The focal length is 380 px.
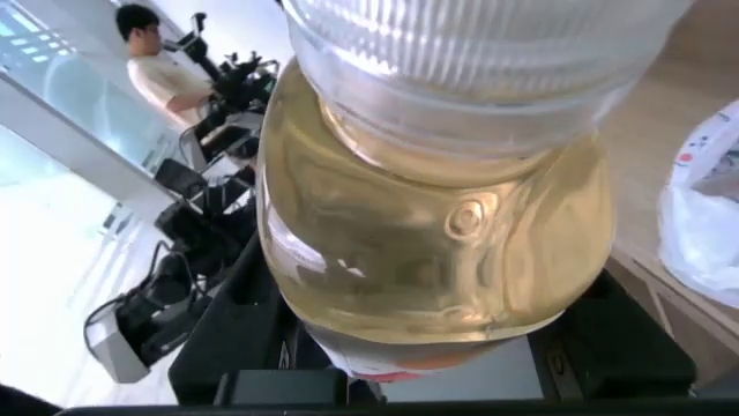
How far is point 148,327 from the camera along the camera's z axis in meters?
0.591

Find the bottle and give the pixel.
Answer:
(439, 220)

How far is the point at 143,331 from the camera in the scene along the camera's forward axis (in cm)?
58.9

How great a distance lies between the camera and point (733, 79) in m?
0.546
